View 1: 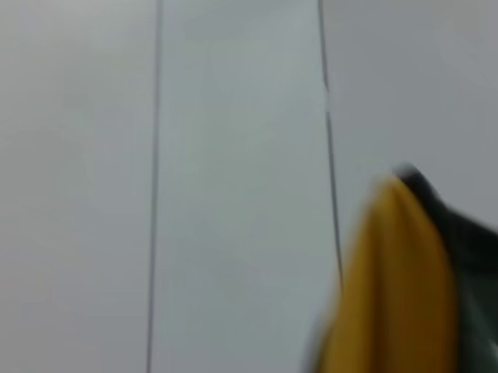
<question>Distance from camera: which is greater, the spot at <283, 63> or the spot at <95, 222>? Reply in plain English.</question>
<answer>When the spot at <283, 63> and the spot at <95, 222> are compared by camera distance, the farther is the spot at <283, 63>.</answer>
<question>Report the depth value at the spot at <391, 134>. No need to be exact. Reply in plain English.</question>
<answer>The z-distance from the camera to the spot at <391, 134> is 110 cm.</answer>
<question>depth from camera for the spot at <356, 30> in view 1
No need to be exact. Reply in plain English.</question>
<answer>Seen from the camera, the spot at <356, 30> in view 1 lies at a depth of 119 cm.</answer>
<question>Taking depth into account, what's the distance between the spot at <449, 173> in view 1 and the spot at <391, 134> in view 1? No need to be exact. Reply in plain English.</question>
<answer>Taking depth into account, the spot at <449, 173> in view 1 and the spot at <391, 134> in view 1 are 10 cm apart.</answer>
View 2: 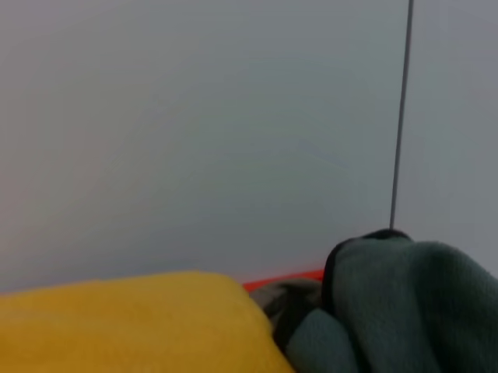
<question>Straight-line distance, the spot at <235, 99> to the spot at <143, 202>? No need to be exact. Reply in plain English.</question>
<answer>The distance from the spot at <235, 99> to the spot at <143, 202> is 12 cm.</answer>
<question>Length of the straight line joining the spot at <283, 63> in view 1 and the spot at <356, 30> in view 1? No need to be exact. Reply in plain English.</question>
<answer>The real-world distance between the spot at <283, 63> in view 1 and the spot at <356, 30> in view 1 is approximately 18 cm.</answer>
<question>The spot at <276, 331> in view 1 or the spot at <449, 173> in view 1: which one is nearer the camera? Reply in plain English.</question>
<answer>Checking the spot at <276, 331> in view 1 against the spot at <449, 173> in view 1, the one with less depth is the spot at <276, 331> in view 1.</answer>
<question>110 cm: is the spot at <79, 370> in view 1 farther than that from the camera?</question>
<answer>Nope</answer>
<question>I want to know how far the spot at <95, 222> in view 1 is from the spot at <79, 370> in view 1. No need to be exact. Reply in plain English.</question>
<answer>The distance from the spot at <95, 222> in view 1 to the spot at <79, 370> in view 1 is 12 cm.</answer>
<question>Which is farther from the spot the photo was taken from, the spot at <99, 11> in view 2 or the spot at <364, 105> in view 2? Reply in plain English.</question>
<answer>Comparing the spot at <99, 11> in view 2 with the spot at <364, 105> in view 2, the object at greater depth is the spot at <364, 105> in view 2.</answer>
